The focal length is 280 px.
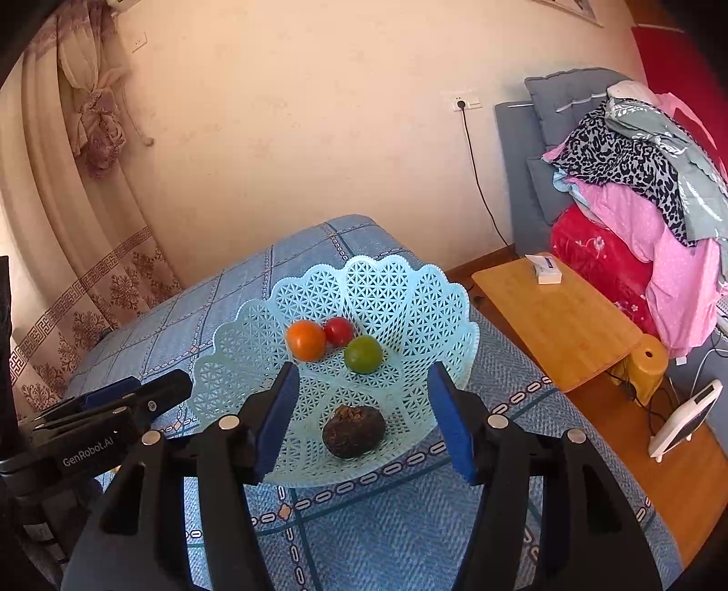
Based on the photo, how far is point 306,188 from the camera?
1.077m

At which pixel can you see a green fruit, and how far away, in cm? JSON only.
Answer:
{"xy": [363, 353], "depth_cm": 20.7}

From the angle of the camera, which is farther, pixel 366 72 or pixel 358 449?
pixel 366 72

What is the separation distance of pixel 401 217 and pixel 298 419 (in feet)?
3.784

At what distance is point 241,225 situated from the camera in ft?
3.558

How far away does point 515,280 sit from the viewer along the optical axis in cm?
90.6

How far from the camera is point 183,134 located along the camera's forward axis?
825 mm

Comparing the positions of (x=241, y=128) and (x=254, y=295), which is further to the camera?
(x=241, y=128)

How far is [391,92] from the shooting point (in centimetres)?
93.8

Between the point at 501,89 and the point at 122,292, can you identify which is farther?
the point at 501,89

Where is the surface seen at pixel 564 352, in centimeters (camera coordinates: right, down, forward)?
(56.0, 14.8, 61.1)

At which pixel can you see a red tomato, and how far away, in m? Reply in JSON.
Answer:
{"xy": [339, 331], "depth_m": 0.243}

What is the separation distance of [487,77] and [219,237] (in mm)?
1480

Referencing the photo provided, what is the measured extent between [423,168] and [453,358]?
46.03 inches

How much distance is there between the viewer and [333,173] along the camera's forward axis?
3.513 feet

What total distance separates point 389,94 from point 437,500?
1.267 m

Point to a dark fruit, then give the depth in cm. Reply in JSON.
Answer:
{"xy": [354, 431], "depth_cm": 14.6}

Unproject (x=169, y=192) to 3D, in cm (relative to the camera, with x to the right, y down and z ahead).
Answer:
(-81.4, -45.0, 92.8)

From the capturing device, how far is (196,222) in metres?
1.024

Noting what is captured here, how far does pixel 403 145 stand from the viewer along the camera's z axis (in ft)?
3.501
